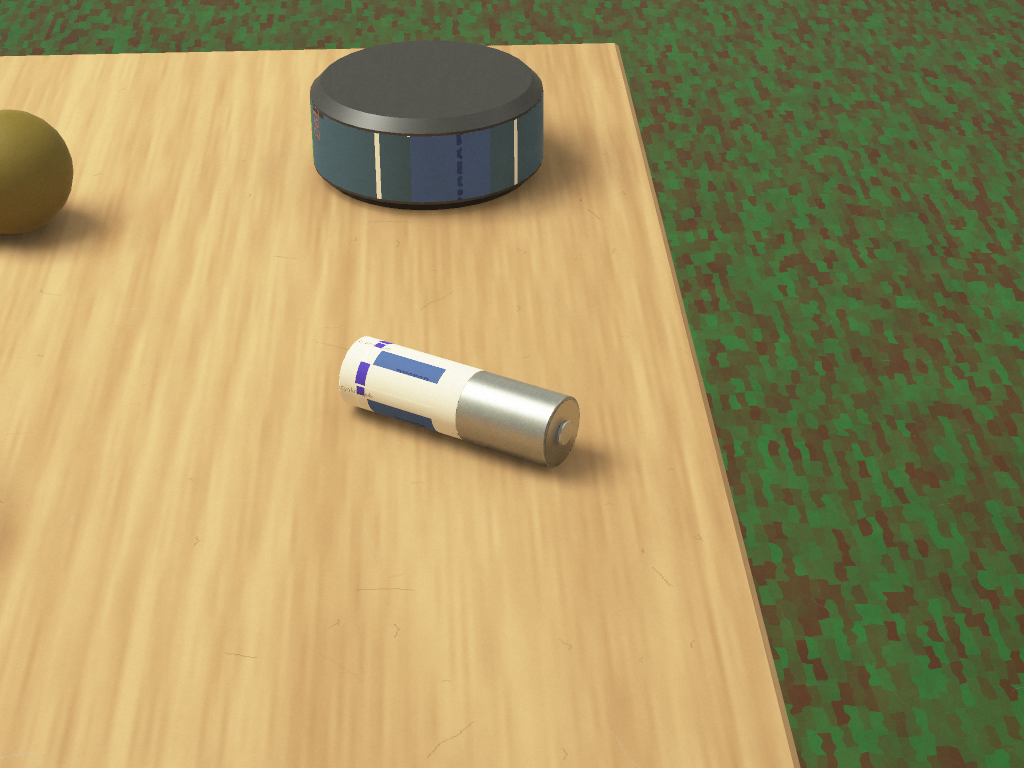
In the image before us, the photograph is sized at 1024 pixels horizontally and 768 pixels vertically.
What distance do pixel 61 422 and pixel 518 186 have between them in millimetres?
211

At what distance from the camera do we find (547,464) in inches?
23.02

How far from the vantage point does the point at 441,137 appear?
0.723m

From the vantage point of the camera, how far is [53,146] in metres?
0.709

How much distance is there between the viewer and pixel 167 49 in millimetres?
3521

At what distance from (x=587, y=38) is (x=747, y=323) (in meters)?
1.047

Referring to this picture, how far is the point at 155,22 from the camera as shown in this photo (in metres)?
3.636

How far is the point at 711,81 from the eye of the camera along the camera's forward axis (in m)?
3.381

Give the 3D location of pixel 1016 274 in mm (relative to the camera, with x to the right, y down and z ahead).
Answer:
(673, -146, 2774)

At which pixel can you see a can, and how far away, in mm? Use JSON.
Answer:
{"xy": [427, 124], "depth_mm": 723}

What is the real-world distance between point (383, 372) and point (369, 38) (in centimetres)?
302.3

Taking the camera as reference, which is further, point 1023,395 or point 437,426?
point 1023,395

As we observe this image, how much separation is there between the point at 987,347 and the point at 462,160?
77.52 inches

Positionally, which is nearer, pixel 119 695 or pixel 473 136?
pixel 119 695

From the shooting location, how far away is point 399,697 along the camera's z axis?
0.501 meters

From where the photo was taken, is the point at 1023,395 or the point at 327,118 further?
the point at 1023,395

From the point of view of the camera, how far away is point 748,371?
2.551m

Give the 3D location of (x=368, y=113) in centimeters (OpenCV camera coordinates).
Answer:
(-5.0, -9.5, 72.8)
